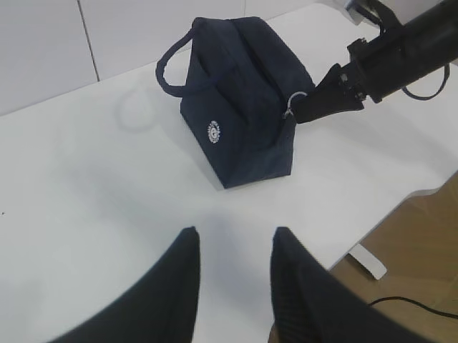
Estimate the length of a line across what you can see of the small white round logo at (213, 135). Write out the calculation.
True span ~ 3.5 cm
Endpoints: (213, 121), (213, 143)
Apparent span = 143 - 121 = 22 px
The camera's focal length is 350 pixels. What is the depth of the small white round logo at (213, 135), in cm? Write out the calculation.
Distance from the camera = focal length * true span / apparent span = 350 * 3.5 / 22 = 55.7 cm
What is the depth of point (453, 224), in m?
1.414
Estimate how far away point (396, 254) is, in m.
1.313
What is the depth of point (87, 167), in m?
0.567
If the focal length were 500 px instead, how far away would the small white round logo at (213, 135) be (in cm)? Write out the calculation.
Distance from the camera = focal length * true span / apparent span = 500 * 3.5 / 22 = 79.5 cm
